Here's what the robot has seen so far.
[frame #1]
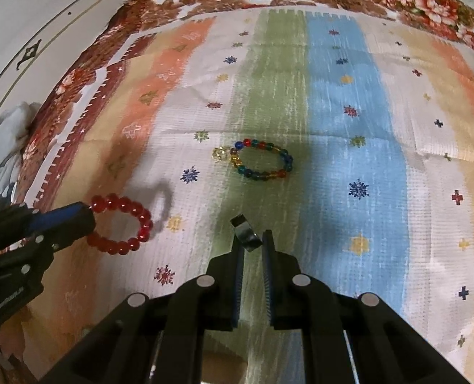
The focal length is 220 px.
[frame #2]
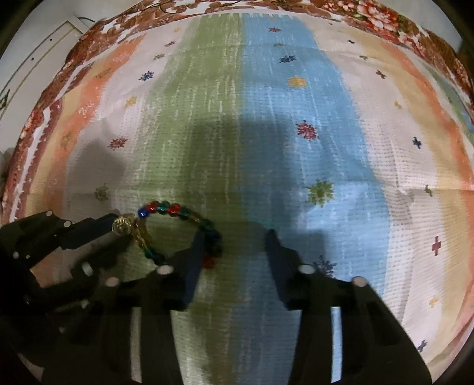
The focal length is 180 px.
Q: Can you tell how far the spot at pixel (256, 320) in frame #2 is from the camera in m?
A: 0.099 metres.
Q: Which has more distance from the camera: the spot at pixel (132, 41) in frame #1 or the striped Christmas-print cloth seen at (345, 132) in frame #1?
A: The spot at pixel (132, 41) in frame #1.
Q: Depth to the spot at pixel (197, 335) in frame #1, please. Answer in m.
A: 0.058 metres.
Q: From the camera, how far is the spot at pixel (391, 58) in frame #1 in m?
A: 0.276 metres.
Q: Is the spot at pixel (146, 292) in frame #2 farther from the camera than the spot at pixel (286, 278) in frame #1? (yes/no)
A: No.
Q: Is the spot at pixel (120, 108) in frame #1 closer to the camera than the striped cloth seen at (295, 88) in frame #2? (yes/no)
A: No.
